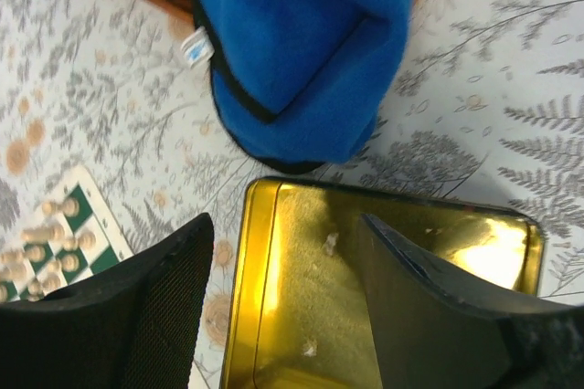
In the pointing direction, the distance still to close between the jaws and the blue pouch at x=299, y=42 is 4 inches.
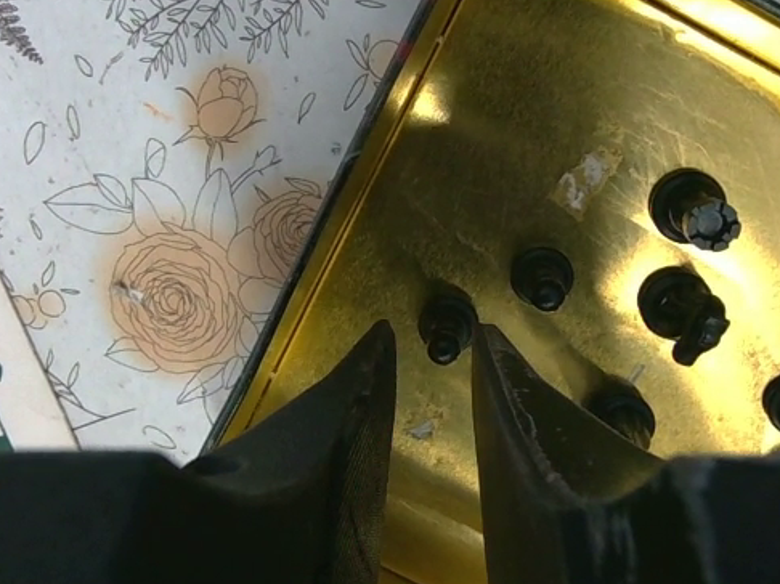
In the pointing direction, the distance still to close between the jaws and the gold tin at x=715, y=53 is 2 inches.
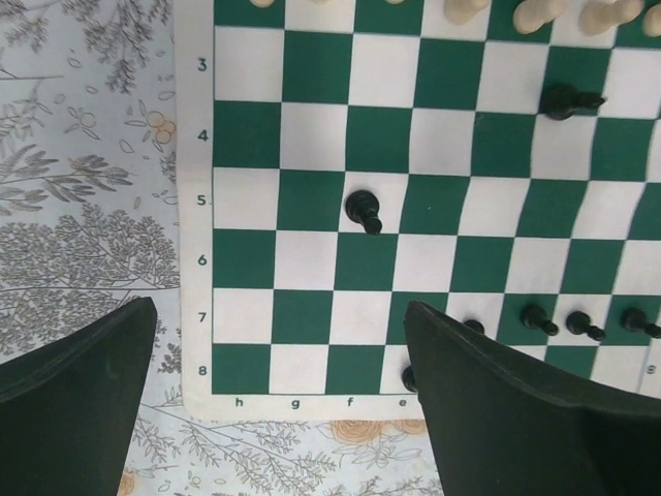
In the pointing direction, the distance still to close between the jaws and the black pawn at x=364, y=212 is 4 inches.
